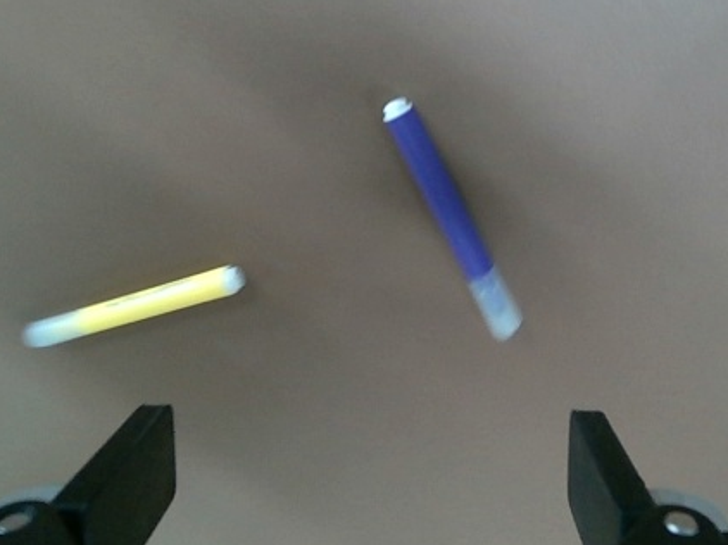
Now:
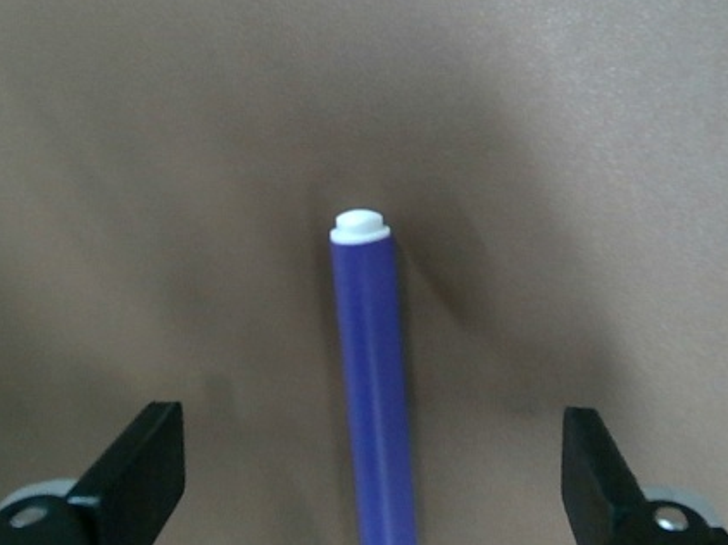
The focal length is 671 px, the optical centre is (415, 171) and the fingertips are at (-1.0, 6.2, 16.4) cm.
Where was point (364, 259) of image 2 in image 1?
[405, 126]
